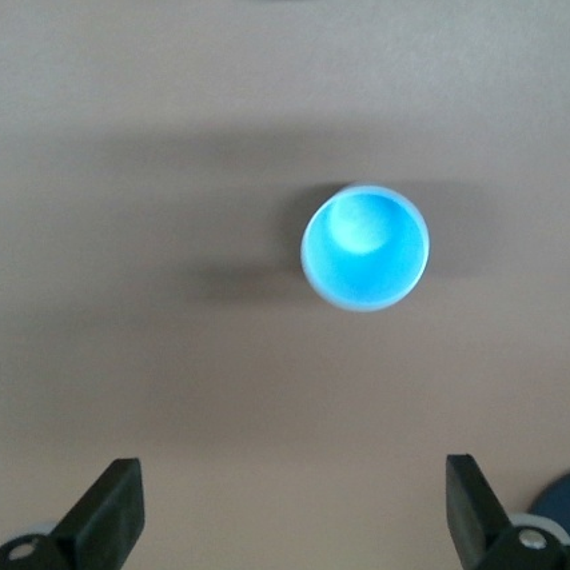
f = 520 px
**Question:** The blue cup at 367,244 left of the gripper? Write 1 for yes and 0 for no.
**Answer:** 0

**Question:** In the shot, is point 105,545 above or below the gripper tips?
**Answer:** below

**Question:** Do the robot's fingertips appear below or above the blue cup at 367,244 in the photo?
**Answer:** below

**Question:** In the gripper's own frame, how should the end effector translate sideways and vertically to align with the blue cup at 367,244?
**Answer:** 0.041 metres to the right and 0.055 metres up

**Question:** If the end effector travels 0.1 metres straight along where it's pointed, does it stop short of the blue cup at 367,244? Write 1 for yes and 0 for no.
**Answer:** 1

